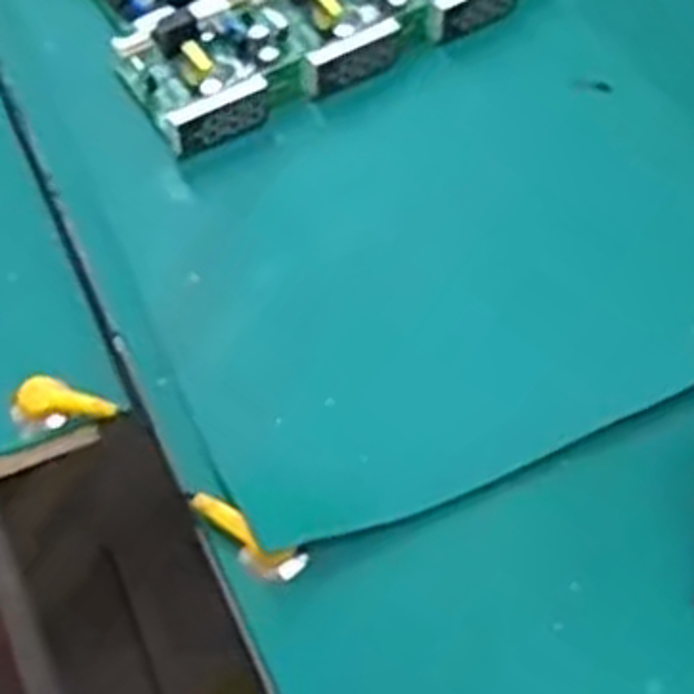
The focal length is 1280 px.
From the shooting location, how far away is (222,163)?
560 millimetres

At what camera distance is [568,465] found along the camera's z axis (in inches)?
18.76

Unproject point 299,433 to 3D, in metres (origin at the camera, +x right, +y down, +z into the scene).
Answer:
(-0.019, 0.033, 0.502)

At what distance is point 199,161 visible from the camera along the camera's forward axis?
0.561m

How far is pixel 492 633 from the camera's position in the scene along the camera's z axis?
17.50 inches

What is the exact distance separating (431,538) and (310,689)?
0.067m

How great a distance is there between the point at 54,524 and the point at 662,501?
0.873 meters

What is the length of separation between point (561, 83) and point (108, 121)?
0.689ft

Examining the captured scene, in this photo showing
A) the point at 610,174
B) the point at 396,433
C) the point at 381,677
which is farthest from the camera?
the point at 610,174

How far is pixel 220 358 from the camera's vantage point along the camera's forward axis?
0.512m

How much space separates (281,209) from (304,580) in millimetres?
173

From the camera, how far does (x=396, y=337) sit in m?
0.531

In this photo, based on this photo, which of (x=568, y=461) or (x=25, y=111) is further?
(x=25, y=111)

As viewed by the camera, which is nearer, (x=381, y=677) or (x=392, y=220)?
(x=381, y=677)

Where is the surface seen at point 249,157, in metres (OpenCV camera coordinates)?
(-0.043, -0.084, 0.563)

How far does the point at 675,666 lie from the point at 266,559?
14.5 centimetres

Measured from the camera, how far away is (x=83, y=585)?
4.050ft

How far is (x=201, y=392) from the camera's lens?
503mm

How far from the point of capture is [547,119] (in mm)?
582

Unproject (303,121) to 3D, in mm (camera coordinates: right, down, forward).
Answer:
(-20, -102, 573)

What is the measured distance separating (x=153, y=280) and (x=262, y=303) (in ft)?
0.150

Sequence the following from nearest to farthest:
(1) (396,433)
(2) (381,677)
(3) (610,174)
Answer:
(2) (381,677) → (1) (396,433) → (3) (610,174)

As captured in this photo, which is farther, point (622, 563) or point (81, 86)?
point (81, 86)
